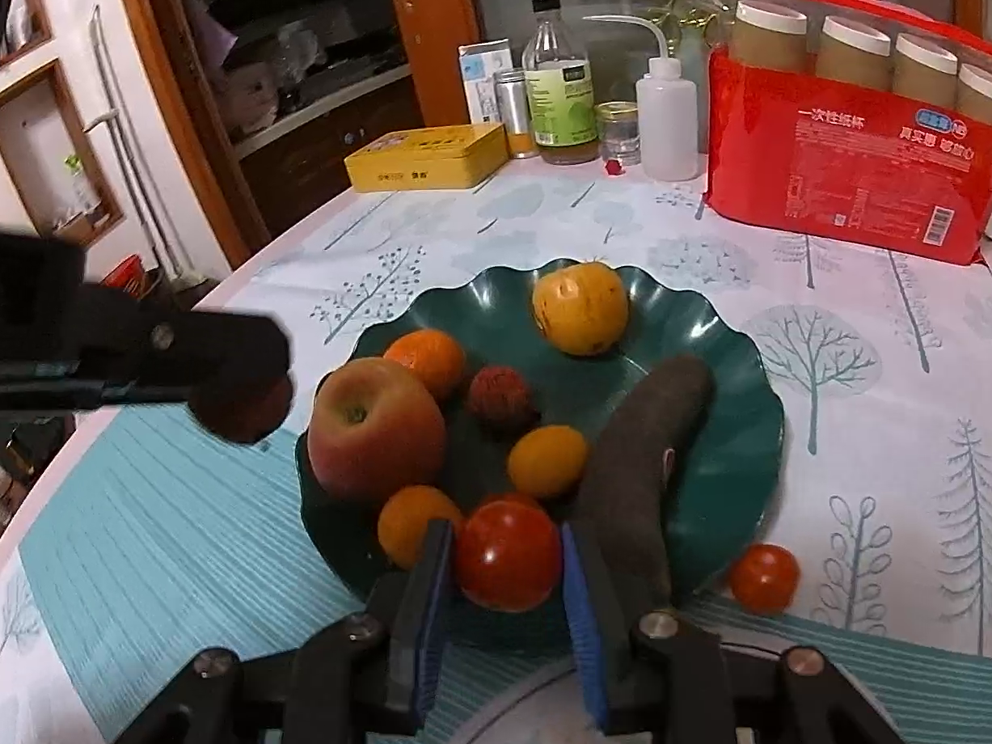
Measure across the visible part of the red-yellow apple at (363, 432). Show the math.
True size ~ 6.2 cm
Edges: (308, 455), (437, 403)
Apparent size = sqrt((437 - 308)**2 + (455 - 403)**2) = 139 px
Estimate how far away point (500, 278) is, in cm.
32.0
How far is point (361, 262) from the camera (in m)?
0.43
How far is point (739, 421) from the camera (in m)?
0.22
